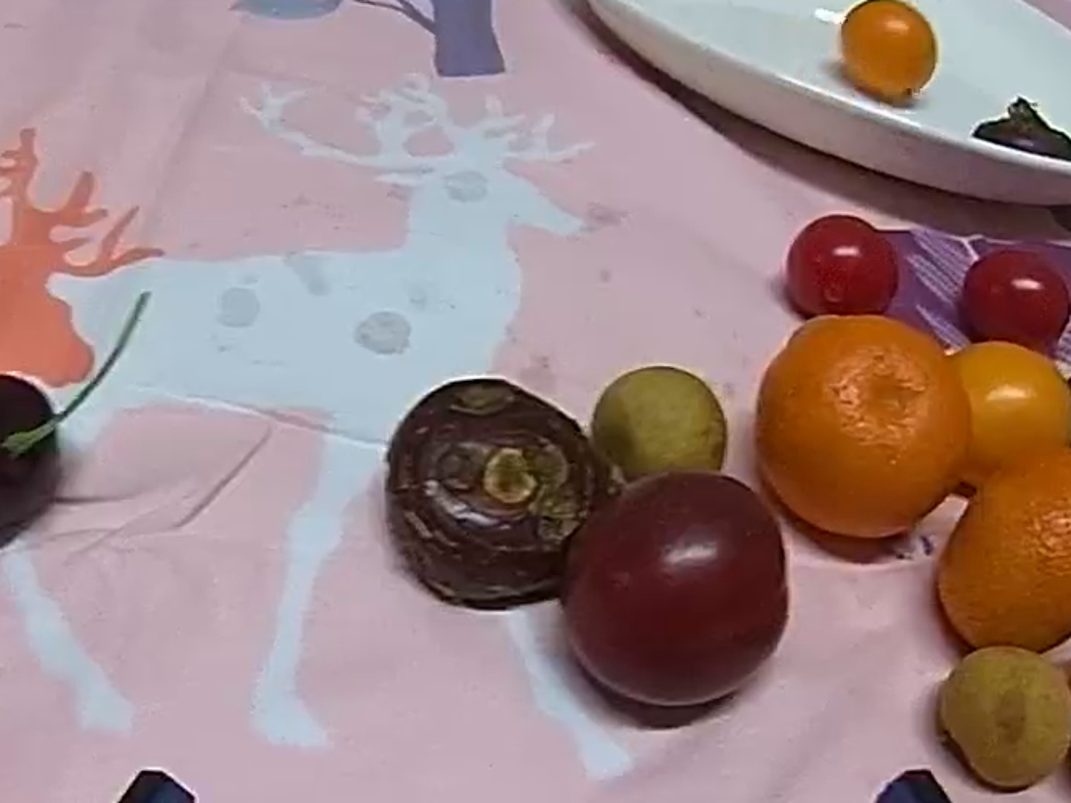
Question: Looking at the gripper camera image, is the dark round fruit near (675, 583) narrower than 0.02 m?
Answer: no

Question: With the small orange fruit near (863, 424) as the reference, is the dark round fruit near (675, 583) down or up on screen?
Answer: down

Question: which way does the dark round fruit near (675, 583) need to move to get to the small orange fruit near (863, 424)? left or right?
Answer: right

